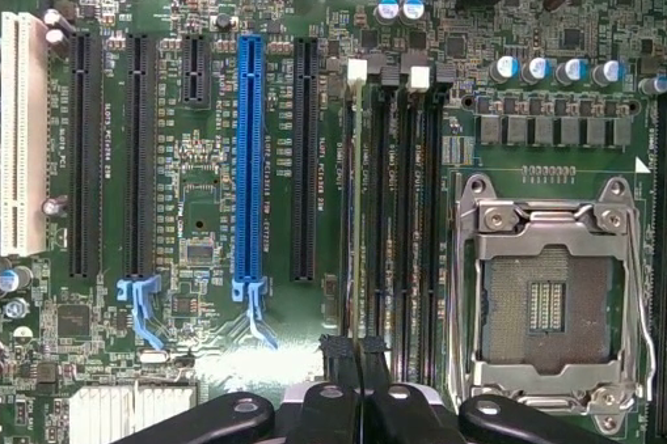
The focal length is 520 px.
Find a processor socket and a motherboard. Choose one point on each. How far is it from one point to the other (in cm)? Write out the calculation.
Processor socket: at (545, 303), depth ≈ 20.2 cm
Motherboard: at (250, 147), depth ≈ 19.3 cm
Offset in the image plane ≈ 13.0 cm
Depth offset = 20.2 − 19.3 = 0.9 cm
Total distance = √(offset in the image plane² + depth offset²) = √(13.0² + 0.9²) = 13.0 cm
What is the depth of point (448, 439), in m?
0.088
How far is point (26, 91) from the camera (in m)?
0.182
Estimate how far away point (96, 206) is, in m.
0.195
